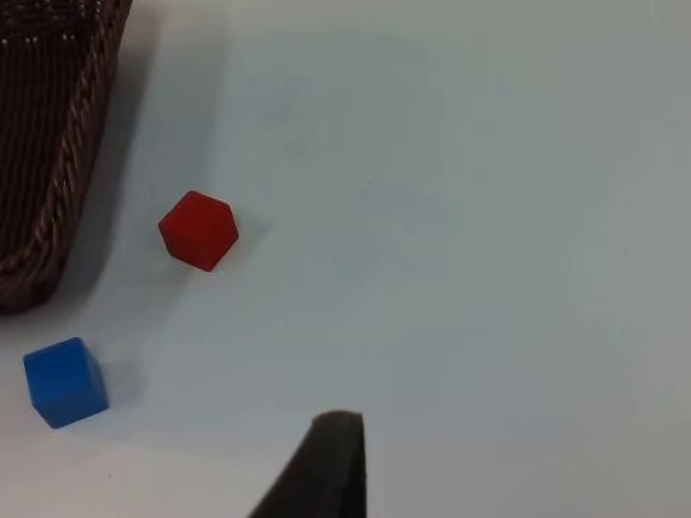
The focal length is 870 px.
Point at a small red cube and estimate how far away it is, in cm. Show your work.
Pixel: (200, 231)
Opposite edges: (176, 258), (222, 201)
Size in pixels = √((222 - 176)² + (258 - 201)²) = 73 px
True size ≈ 4.2 cm
Distance = focal length × true size / size in pixels = 870 × 4.2 / 73 = 50.1 cm
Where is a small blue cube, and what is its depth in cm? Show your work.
Pixel: (66, 380)
Opposite edges: (52, 345), (77, 420)
Size in pixels = √((77 - 52)² + (420 - 345)²) = 79 px
True size ≈ 4.0 cm
Distance = focal length × true size / size in pixels = 870 × 4.0 / 79 = 44.1 cm
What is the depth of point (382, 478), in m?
0.411
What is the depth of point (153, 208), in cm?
52.8
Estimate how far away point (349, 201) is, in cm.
52.6
